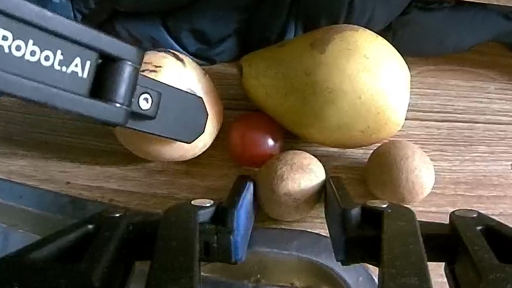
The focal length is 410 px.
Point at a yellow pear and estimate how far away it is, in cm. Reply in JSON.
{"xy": [335, 85], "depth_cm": 15.7}
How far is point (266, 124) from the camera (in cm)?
17.7
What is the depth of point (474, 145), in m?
0.19
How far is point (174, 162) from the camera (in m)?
0.19
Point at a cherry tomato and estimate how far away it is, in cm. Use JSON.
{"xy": [256, 137], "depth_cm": 17.5}
